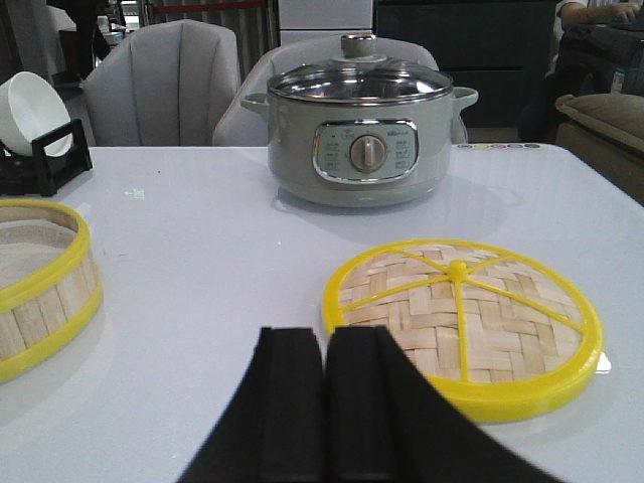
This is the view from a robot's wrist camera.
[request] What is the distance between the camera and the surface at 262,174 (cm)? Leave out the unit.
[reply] 75
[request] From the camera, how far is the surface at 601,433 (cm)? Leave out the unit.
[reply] 31
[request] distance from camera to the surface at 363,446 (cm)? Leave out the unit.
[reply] 8
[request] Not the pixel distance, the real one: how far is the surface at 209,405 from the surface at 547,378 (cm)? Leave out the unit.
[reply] 23
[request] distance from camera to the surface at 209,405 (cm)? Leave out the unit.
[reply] 34
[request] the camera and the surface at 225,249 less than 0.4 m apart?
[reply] no
